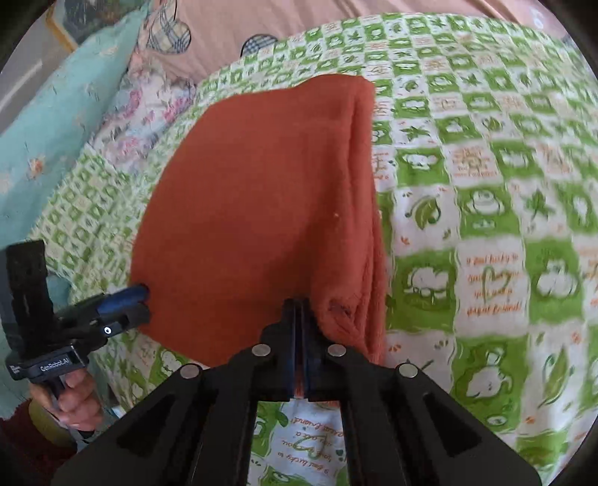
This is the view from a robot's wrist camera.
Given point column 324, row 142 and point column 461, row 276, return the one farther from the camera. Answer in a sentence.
Out of point column 324, row 142 and point column 461, row 276, the one further from the camera is point column 324, row 142.
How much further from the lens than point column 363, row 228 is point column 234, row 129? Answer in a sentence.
Seen from the camera, point column 234, row 129 lies further off than point column 363, row 228 by about 9cm.
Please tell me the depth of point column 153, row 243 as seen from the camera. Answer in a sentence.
From the look of it, point column 153, row 243 is 18cm from the camera.
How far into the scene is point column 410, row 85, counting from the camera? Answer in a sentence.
The photo places point column 410, row 85 at a depth of 19cm.
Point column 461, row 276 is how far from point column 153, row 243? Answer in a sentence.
The vector from point column 153, row 243 to point column 461, row 276 has a length of 23cm.
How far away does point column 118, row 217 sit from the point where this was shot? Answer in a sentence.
In camera coordinates, point column 118, row 217 has a depth of 38cm.
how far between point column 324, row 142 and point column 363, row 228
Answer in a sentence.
Between point column 324, row 142 and point column 363, row 228, the distance is 6cm.
